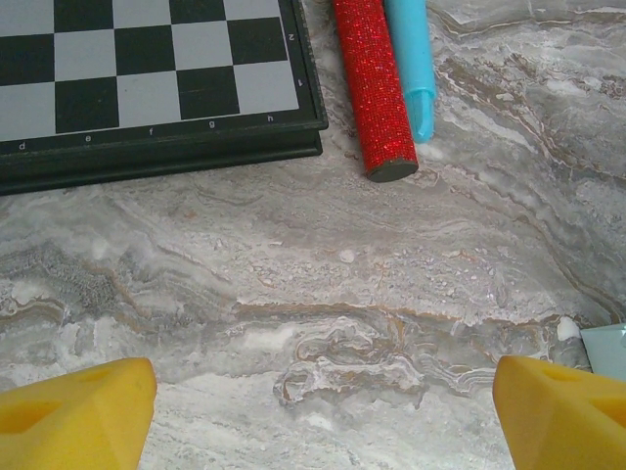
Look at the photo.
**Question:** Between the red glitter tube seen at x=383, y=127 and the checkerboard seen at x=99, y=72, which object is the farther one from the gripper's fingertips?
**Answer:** checkerboard

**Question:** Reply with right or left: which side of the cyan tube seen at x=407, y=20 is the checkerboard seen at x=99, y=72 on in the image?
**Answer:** left

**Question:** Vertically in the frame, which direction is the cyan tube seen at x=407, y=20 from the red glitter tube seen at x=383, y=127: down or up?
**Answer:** up

